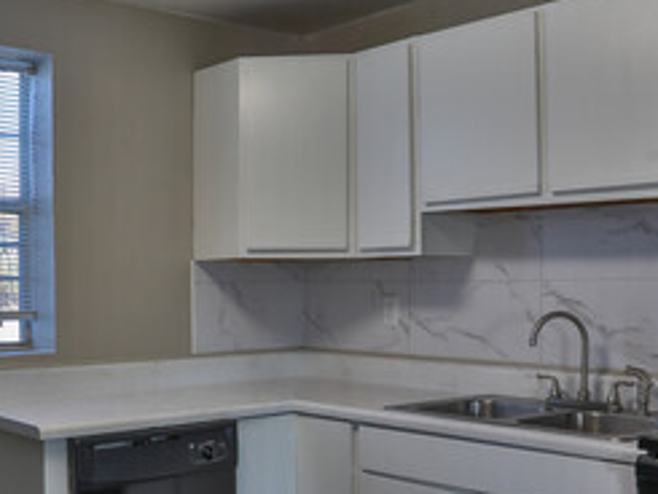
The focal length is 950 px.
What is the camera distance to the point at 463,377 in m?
3.52

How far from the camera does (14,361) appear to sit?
3.32m

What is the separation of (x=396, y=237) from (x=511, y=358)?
0.60m

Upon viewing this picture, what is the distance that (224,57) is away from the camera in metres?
4.06

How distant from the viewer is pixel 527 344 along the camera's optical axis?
3419mm

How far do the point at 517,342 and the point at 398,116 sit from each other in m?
0.90

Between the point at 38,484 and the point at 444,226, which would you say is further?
the point at 444,226

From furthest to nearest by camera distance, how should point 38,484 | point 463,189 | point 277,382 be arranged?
point 277,382 > point 463,189 > point 38,484

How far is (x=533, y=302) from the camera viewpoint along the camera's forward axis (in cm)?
341

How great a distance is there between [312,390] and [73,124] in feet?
4.39

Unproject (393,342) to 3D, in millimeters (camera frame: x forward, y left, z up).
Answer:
(3881, -256, -390)

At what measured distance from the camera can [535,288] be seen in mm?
3403

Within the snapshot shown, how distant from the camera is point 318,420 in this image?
322 cm

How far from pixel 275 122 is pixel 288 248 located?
48 centimetres

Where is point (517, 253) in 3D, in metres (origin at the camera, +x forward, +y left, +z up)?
(3.47, -0.66, -0.03)

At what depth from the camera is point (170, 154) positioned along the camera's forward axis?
382 centimetres

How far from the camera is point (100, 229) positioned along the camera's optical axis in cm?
357

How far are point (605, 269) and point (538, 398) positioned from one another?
48 cm

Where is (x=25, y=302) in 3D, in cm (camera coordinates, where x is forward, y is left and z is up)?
(346, 113, -20)

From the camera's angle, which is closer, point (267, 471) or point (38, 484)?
point (38, 484)

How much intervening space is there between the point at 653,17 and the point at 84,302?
6.95 feet

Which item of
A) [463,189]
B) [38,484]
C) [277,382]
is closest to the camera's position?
[38,484]

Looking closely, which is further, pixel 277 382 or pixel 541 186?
pixel 277 382
